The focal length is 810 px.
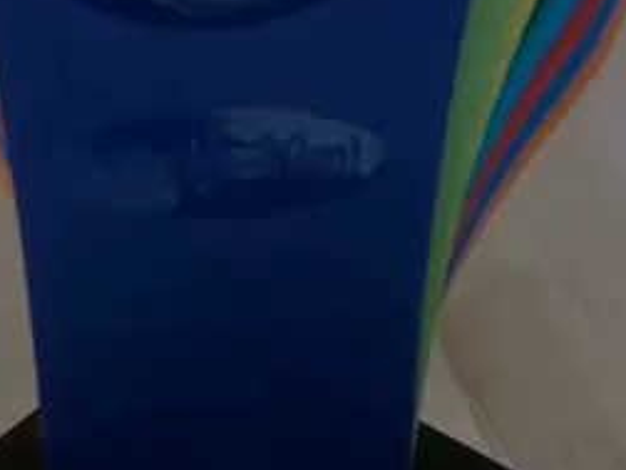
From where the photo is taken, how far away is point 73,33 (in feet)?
0.199

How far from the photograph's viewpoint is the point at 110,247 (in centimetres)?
6.6

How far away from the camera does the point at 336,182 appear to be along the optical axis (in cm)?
6.6

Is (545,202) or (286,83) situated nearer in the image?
(286,83)

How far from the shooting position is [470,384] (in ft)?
0.540

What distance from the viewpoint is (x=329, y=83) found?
0.212 feet

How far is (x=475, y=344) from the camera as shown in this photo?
0.540ft

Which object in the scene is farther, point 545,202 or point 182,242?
point 545,202

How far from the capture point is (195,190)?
0.065 meters

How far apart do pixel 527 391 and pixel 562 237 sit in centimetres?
3.1

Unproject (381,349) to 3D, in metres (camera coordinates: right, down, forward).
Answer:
(0.006, 0.010, 0.071)

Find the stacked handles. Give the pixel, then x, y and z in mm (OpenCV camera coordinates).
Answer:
(214,339), at (-9, 9, 69)

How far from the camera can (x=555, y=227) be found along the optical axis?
0.166 meters

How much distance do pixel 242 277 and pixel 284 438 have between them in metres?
0.016

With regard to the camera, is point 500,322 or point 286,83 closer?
point 286,83

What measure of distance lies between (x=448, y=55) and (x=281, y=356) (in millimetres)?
28

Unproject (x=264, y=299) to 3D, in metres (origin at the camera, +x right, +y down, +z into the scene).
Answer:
(-0.004, 0.005, 0.069)
